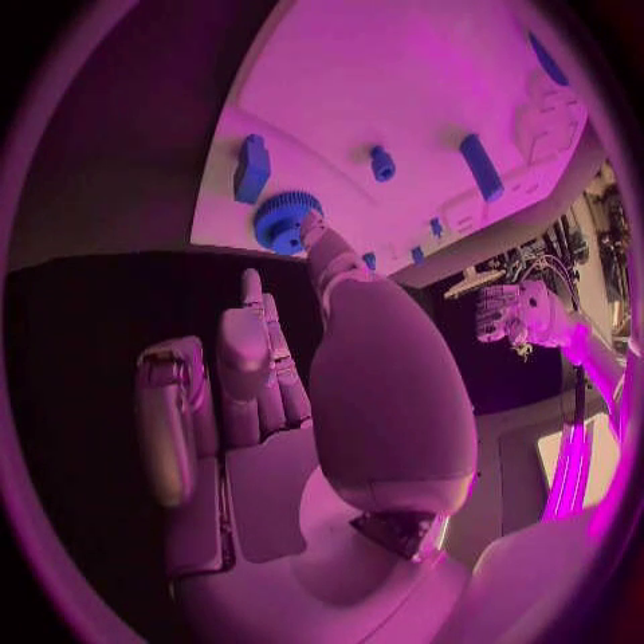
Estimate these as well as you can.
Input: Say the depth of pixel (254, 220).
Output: 5.5 in
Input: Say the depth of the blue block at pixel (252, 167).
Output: 2.7 in
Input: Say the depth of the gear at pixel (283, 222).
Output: 5.2 in
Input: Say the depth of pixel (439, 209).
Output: 6.9 in
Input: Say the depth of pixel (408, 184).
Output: 4.9 in
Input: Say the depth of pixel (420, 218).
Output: 7.5 in
